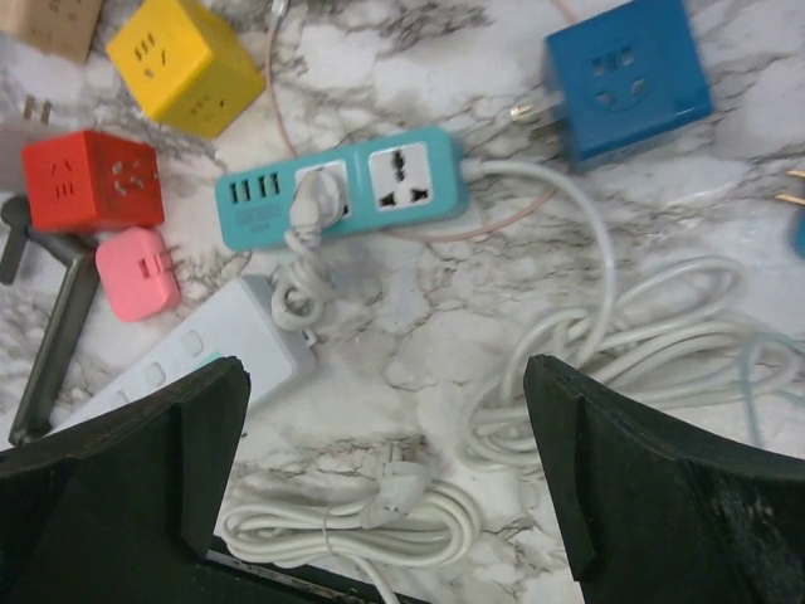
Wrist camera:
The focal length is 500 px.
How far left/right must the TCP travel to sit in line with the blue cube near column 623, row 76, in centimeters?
I'd say 10.3 centimeters to the right.

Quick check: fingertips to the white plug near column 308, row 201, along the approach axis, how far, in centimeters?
Estimated 13.8 centimeters.

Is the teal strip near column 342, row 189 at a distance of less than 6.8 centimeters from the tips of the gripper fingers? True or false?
false

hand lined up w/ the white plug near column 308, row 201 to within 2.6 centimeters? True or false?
false

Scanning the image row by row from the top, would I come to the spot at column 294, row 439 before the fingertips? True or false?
False.

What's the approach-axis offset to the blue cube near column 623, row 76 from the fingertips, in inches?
5.3 inches along the approach axis.

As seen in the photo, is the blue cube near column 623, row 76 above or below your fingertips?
In the photo, the blue cube near column 623, row 76 is above the fingertips.

